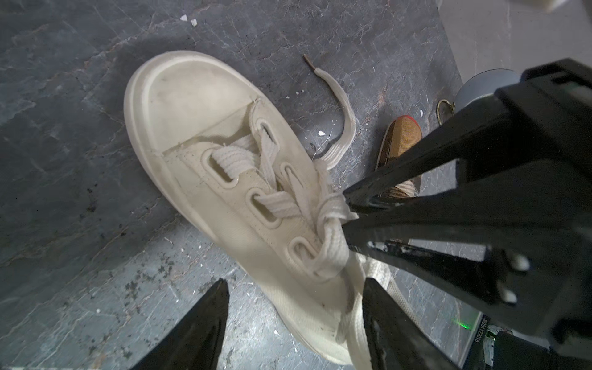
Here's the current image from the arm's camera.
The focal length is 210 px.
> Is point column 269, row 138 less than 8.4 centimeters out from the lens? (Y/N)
N
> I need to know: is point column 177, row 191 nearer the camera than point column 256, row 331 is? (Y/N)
Y
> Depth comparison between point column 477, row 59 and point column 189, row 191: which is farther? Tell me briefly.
It's point column 477, row 59.
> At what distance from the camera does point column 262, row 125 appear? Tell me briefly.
Estimated at 13.3 centimeters.
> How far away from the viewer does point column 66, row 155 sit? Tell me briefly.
About 12.4 centimeters.
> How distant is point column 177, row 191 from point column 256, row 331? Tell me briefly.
Approximately 12.7 centimeters.
